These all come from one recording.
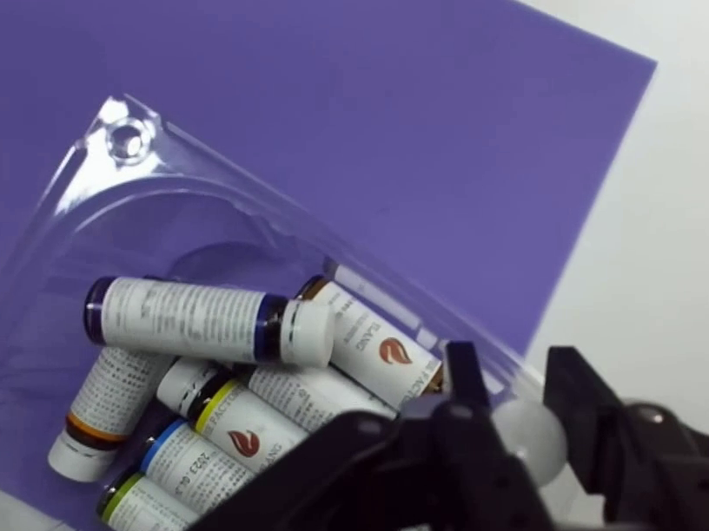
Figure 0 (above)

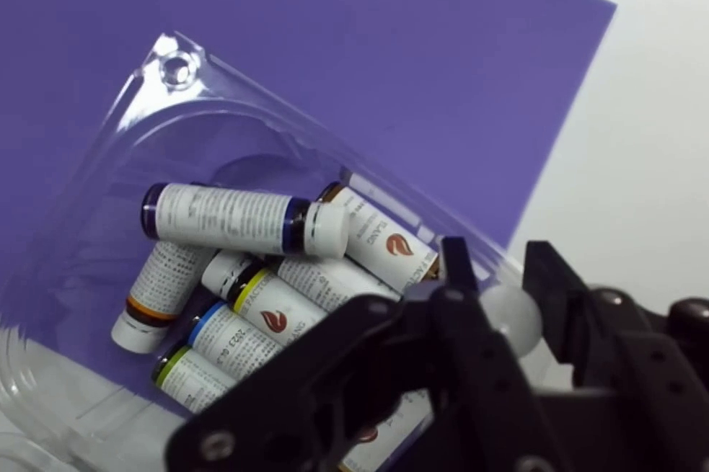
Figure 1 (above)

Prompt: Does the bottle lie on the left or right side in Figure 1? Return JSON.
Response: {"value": "left"}

